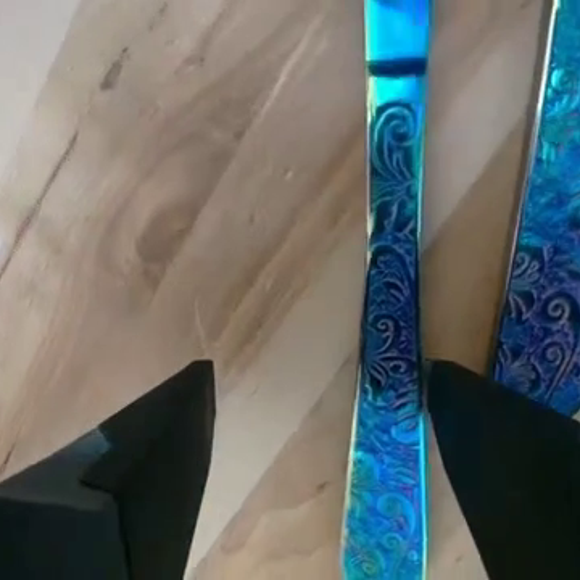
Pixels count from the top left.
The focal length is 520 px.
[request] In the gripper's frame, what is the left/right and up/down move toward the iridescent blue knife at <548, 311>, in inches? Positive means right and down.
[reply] 1.7, -0.7
